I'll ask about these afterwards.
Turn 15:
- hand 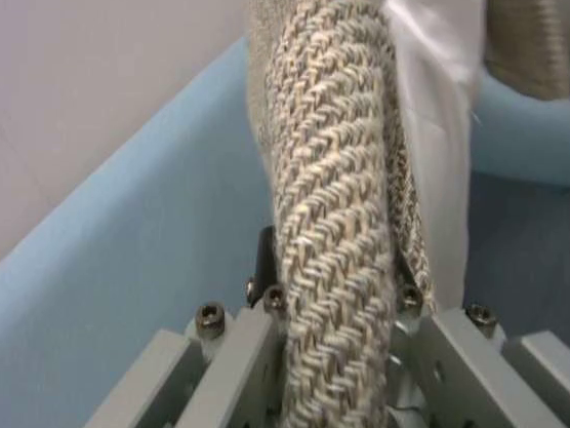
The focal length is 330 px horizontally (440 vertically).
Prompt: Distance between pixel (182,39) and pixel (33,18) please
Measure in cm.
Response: 28.0

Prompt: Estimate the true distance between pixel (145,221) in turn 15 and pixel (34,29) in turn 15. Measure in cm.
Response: 28.8

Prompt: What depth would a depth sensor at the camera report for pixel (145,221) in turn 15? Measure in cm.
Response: 56.5

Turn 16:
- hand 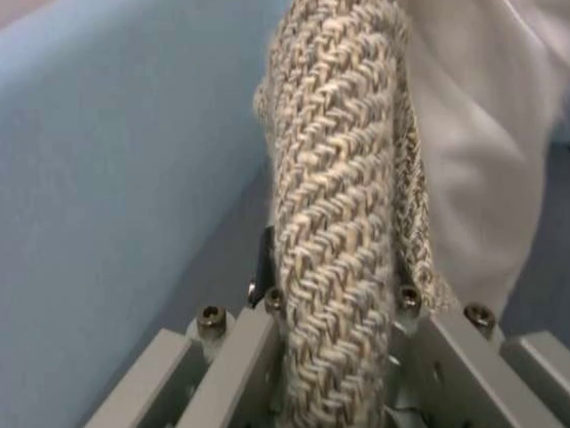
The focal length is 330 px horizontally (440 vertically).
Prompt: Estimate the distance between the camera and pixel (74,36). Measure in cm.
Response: 46.8

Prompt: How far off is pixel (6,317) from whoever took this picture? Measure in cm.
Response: 43.3

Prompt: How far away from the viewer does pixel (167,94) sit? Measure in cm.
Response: 57.0

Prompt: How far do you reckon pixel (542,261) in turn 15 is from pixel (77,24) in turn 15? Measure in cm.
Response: 86.9

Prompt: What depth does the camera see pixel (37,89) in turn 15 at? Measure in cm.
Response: 55.3

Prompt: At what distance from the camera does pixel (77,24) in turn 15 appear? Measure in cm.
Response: 58.9

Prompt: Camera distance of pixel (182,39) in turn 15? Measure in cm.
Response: 75.3

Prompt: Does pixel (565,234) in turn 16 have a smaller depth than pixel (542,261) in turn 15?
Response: Yep

